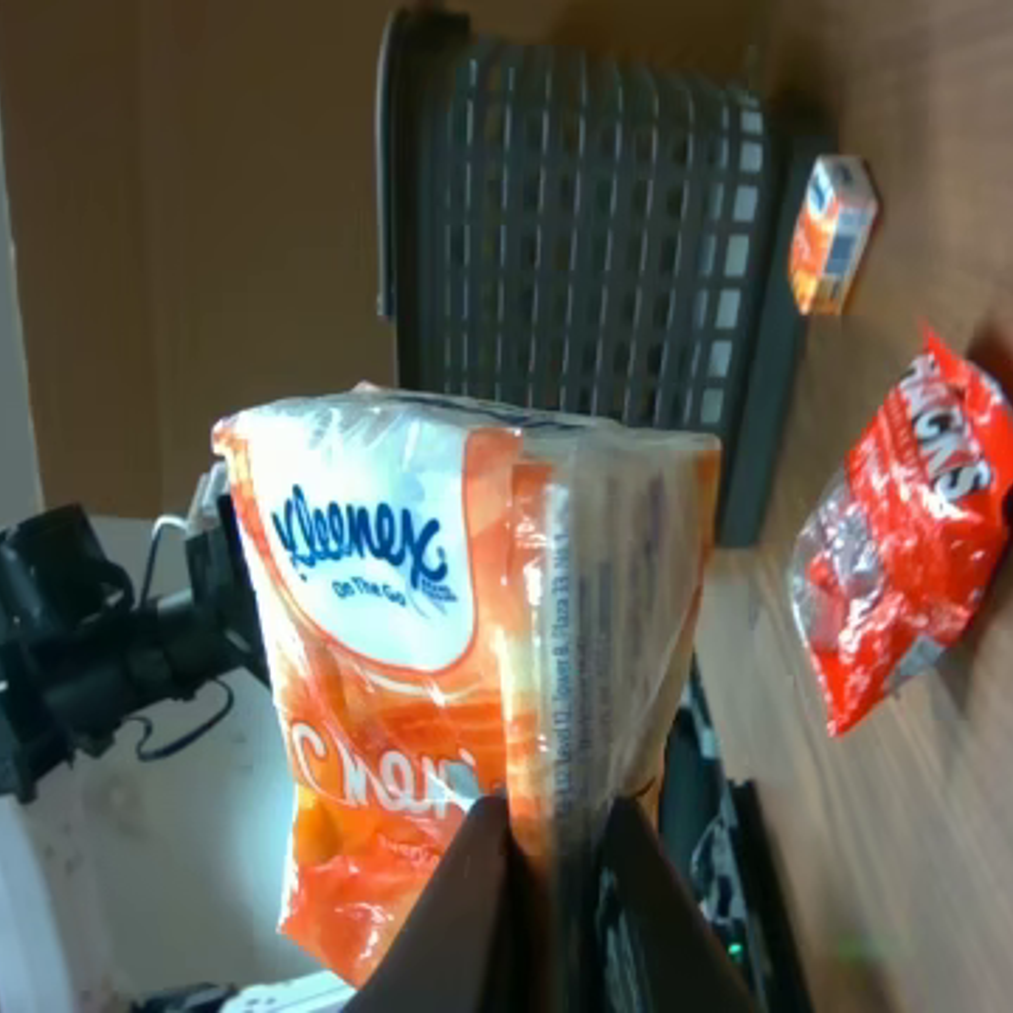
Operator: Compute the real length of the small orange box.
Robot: 8.7cm
